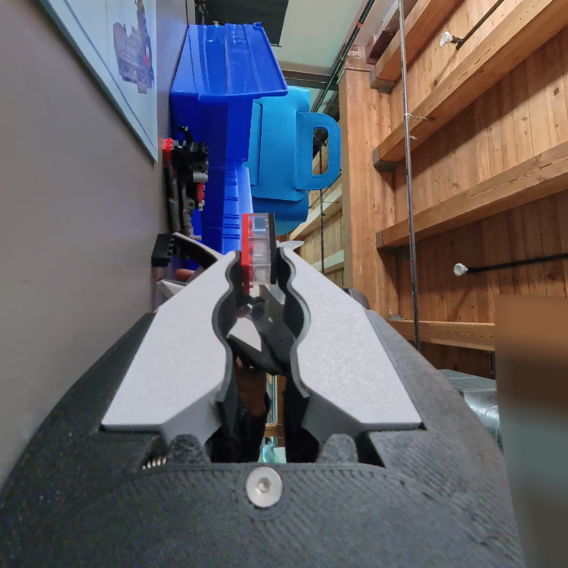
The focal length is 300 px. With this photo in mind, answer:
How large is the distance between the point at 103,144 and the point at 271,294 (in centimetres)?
21.9

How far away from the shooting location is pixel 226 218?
45.5 cm

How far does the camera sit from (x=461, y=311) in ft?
10.87

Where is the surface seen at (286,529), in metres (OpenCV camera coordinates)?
(0.000, 0.037, 0.046)

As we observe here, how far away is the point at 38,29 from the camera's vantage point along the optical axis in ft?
0.20

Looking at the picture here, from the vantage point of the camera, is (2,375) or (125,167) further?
(125,167)

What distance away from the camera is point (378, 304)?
425.8cm

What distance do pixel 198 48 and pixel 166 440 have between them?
427 mm

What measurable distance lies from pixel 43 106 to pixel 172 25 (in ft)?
0.94

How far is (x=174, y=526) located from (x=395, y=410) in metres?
0.05

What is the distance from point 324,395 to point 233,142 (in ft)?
1.88

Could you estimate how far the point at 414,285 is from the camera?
305.6 centimetres

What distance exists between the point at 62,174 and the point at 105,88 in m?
0.05

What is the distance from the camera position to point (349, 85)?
15.026ft

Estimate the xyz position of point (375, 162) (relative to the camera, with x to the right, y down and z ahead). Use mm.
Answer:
(1293, -1739, 4426)

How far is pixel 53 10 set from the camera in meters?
0.07

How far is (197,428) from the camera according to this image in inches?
2.66

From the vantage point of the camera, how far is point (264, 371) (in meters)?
0.25

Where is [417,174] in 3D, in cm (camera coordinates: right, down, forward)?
(171.9, -141.2, 404.3)

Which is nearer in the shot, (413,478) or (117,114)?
(413,478)
